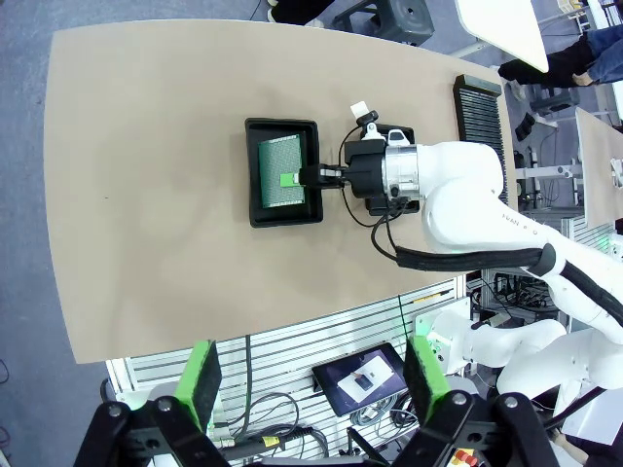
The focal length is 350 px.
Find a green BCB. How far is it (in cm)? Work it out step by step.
Pixel: (277, 170)
Edge pixels: (278, 138), (283, 205)
Apparent span = sqrt((283 - 278)^2 + (205 - 138)^2) = 67 px
Actual span ≈ 12.5 cm
Depth = focal length * actual span / apparent span = 350 * 12.5 / 67 = 65.3 cm
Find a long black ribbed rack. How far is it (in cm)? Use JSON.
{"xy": [479, 112], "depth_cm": 84.5}
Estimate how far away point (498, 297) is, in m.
2.03
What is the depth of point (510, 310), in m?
1.89
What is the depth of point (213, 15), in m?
1.34
